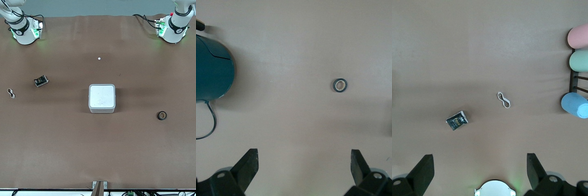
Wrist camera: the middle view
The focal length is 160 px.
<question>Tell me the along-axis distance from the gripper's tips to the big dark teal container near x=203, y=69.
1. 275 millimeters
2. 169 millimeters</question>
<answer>1</answer>
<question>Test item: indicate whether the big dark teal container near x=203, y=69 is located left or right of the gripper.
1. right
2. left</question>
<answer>2</answer>
